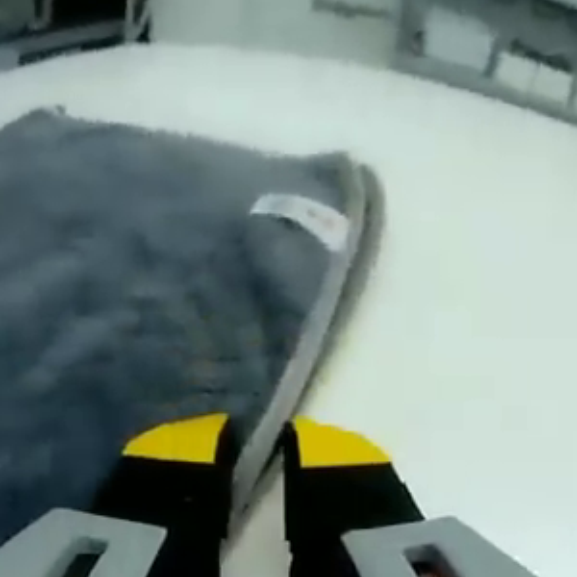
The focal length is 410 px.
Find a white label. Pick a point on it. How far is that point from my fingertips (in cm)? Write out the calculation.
Where the fingertips would meet: pixel (278, 398), depth ~ 12.8 cm
White label: pixel (301, 218), depth ~ 21.1 cm
Forward = object depth - fingertip depth = 21.1 - 12.8 = 8.3 cm
Right of the fingertips ~ 1.8 cm
Down from the fingertips ~ -6.2 cm
Distance = sqrt(forward**2 + right**2 + down**2) = sqrt(8.3**2 + 1.8**2 + (-6.2)**2) = 10.5 cm
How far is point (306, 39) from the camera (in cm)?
249.5
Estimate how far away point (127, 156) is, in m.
0.276
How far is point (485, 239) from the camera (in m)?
0.242
